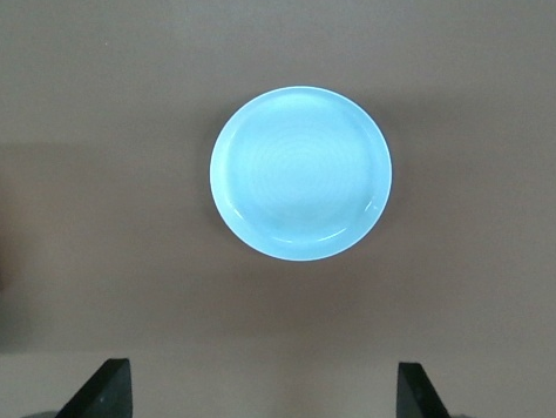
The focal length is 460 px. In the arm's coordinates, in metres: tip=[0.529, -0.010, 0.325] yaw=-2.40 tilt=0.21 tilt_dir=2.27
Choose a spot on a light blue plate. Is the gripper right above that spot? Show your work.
Light blue plate: at (302, 164)
Going straight down, the gripper lands at: (287, 164)
Error right in the picture: about 0.016 m
Error up in the picture: about -0.001 m
Picture right, in the arm's axes = (cos(yaw), sin(yaw)) = (cos(-2.40), sin(-2.40)) = (-0.737, -0.675)
Picture up, in the arm's axes = (-sin(yaw), cos(yaw)) = (0.675, -0.737)
Move = error right * picture right + error up * picture up = 0.016 * (-0.737, -0.675) + (-0.001) * (0.675, -0.737) = (-0.012, -0.010) m
New position = tip + move = (0.529, -0.010) + (-0.012, -0.010) = (0.517, -0.020) m
Distance to move = sqrt((-0.012)^2 + (-0.010)^2) = 0.016 m
Lined up (within 0.02 m)? 0.016 < 0.02, so yes
